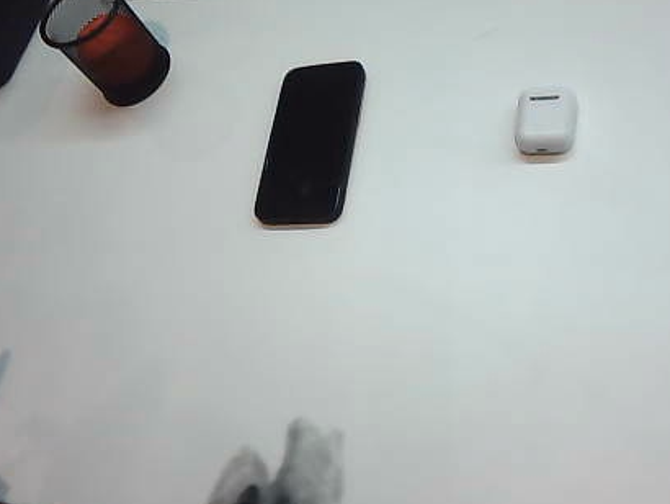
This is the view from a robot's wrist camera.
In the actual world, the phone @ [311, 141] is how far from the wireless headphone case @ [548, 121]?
~20.3 cm
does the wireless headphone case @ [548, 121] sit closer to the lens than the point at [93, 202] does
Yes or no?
yes
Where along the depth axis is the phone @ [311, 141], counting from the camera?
Depth: 64.9 cm.
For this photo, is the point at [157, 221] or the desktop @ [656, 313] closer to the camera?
Looks like the desktop @ [656, 313].
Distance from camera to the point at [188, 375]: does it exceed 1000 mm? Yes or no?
no
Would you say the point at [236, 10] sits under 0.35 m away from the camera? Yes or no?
no
